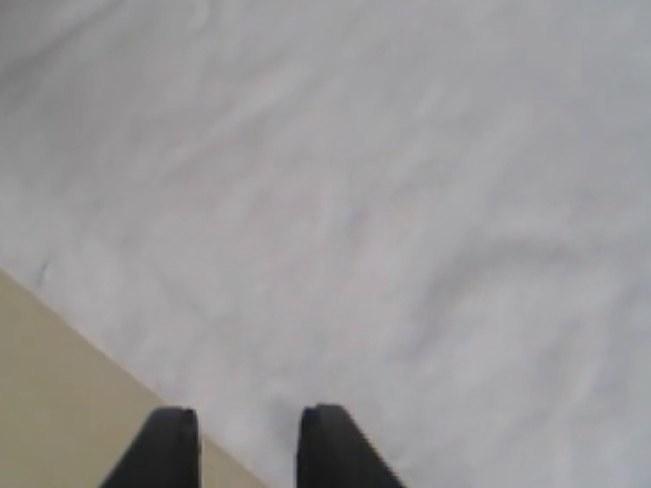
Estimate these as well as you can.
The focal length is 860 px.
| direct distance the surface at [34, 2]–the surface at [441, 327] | 4.9 inches |
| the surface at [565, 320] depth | 7.4 inches |
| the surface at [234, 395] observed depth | 8.1 inches |
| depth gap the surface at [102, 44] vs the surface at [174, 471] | 4.3 inches |
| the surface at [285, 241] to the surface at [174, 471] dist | 4.3 inches |
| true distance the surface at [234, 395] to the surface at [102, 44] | 3.6 inches |
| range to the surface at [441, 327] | 7.7 inches |
